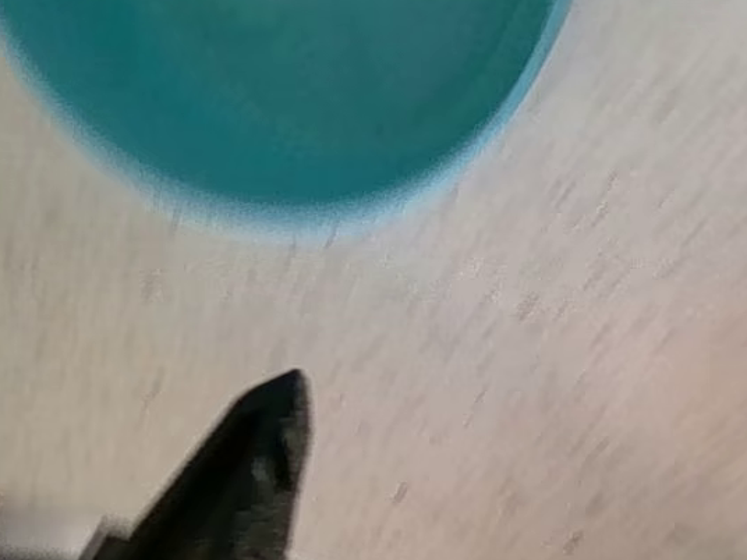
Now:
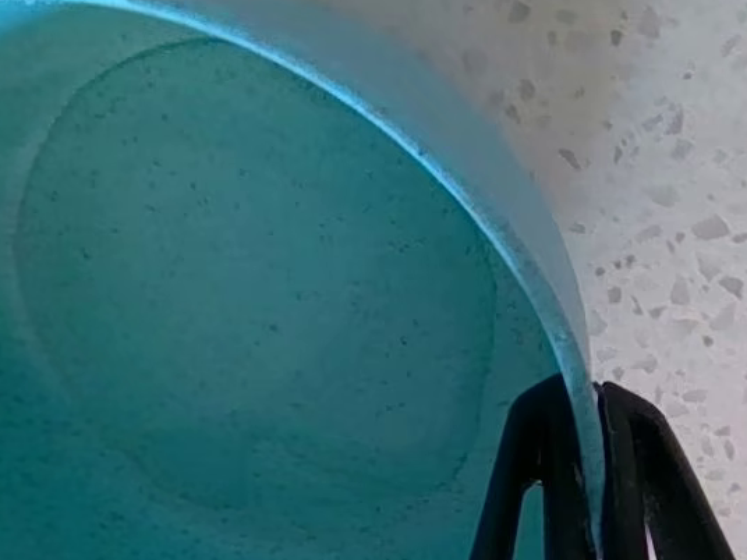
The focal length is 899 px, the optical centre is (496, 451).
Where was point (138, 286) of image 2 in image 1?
out of view
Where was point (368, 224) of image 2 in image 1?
out of view
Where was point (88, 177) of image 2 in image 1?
out of view
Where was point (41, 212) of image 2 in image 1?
out of view
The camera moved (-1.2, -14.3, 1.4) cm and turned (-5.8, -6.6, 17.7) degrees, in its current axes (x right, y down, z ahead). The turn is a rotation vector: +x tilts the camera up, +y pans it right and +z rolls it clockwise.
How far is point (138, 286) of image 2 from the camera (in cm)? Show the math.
Same point in image 1: out of view, so can't triangulate
Depth by eye ~ 15.8 cm
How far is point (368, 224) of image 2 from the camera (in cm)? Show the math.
Same point in image 1: out of view, so can't triangulate
Depth by eye ~ 15.0 cm
